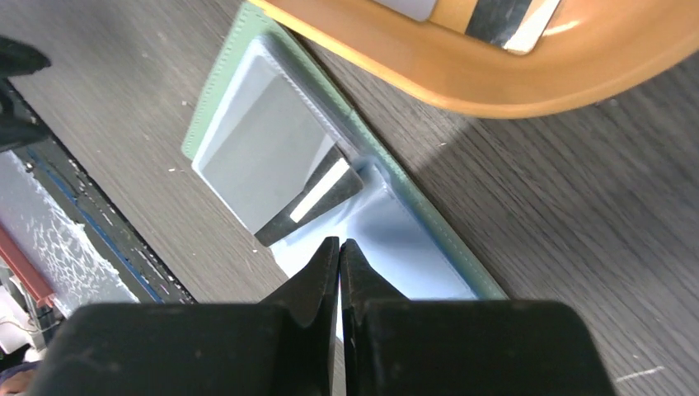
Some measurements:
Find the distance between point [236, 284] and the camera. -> 25.7 cm.
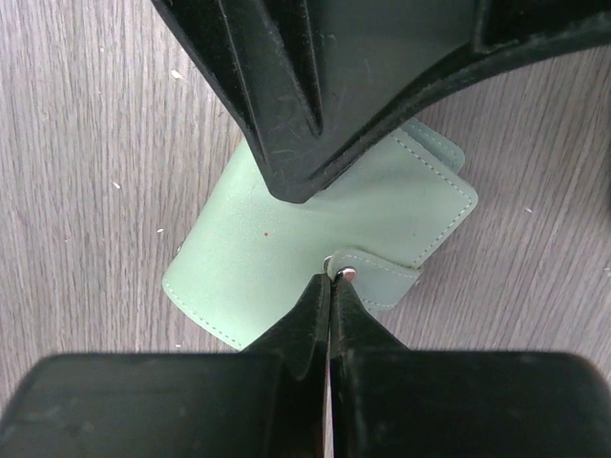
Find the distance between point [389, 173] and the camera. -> 13.6 cm.
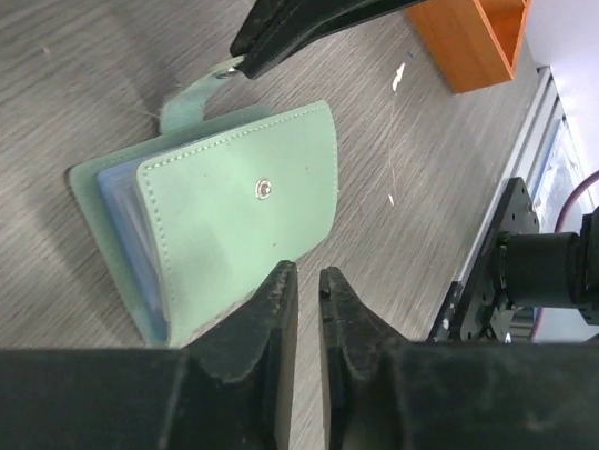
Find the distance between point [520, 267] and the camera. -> 38.8 cm.
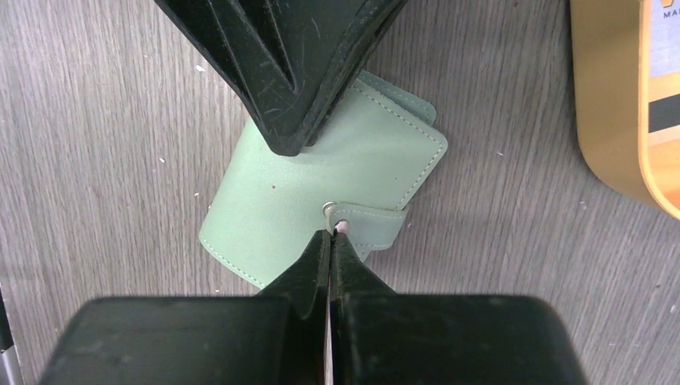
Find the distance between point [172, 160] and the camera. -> 17.2 cm.
